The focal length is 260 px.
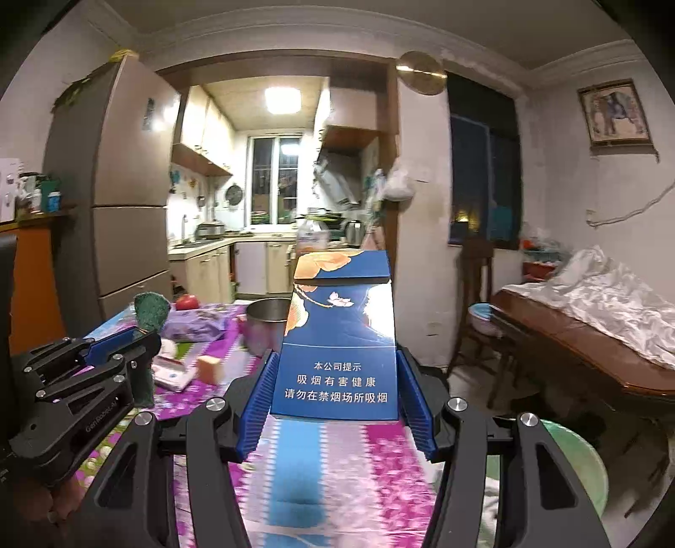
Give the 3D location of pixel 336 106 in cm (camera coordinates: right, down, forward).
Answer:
(-1.2, -125.3, 145.6)

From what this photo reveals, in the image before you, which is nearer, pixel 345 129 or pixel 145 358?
pixel 145 358

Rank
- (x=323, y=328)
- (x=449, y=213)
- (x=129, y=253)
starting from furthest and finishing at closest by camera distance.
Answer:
(x=449, y=213) → (x=129, y=253) → (x=323, y=328)

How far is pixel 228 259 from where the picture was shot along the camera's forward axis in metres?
2.672

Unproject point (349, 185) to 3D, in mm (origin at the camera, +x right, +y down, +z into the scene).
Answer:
(102, -929, 2205)

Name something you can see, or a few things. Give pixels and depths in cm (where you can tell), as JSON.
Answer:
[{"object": "bin", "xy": [578, 460]}, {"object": "blue carton", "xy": [341, 333], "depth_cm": 12.0}]

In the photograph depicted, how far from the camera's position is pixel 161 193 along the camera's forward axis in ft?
3.410

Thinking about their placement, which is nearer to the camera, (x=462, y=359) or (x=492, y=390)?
(x=492, y=390)

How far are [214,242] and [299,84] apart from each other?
1.766 m

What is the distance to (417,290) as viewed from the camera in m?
1.560

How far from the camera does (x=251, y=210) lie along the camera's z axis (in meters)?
3.392

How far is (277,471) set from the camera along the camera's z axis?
0.781 ft

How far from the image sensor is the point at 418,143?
1324 mm

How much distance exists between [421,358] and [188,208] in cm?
284.9

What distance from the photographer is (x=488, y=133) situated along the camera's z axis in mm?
1454

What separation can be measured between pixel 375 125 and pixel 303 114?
1.604m

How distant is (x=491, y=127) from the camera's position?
1.447 meters

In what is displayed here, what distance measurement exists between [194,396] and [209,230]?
2.920 meters
